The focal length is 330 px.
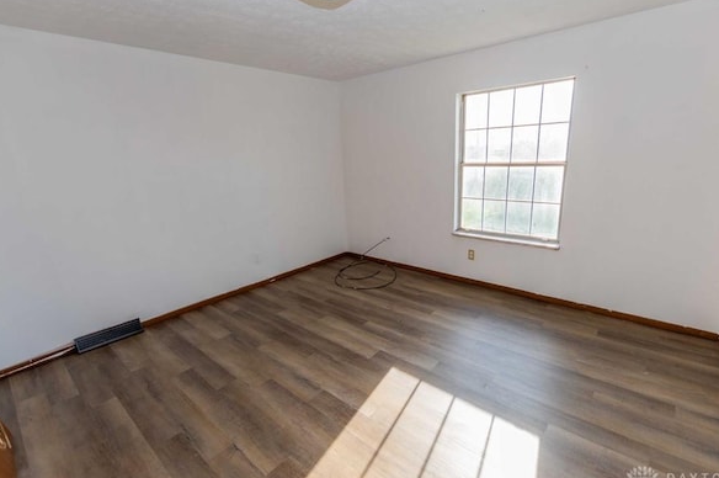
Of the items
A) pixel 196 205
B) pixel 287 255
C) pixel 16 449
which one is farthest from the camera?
pixel 287 255

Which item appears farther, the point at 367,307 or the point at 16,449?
the point at 367,307

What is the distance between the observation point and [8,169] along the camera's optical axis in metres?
2.40

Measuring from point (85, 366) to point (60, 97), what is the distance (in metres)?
2.05

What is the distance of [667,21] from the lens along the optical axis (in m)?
2.26

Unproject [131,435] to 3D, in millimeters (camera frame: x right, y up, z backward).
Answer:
(-1318, -1137, -1971)

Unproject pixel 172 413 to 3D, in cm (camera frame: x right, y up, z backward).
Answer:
(-116, -109, -212)

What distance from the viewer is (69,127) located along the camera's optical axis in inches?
102

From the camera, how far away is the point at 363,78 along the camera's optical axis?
164 inches

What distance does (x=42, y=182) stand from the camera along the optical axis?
254cm

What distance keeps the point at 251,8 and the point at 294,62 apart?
1356mm

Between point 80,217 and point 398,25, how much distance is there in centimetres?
290

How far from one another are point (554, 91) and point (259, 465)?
353cm

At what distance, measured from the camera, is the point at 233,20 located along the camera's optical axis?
2273 millimetres

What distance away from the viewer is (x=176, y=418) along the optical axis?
2.08 meters

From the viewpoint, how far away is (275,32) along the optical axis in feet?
8.28

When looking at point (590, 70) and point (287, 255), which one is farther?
point (287, 255)

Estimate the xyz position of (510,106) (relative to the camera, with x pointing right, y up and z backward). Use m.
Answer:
(1.46, 1.28, -3.18)

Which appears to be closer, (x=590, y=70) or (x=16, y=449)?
(x=16, y=449)

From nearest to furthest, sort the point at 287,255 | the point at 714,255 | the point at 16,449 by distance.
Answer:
the point at 16,449 < the point at 714,255 < the point at 287,255

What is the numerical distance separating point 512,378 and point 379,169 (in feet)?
9.45

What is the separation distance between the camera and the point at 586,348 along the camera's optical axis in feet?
8.13

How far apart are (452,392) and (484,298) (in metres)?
1.45
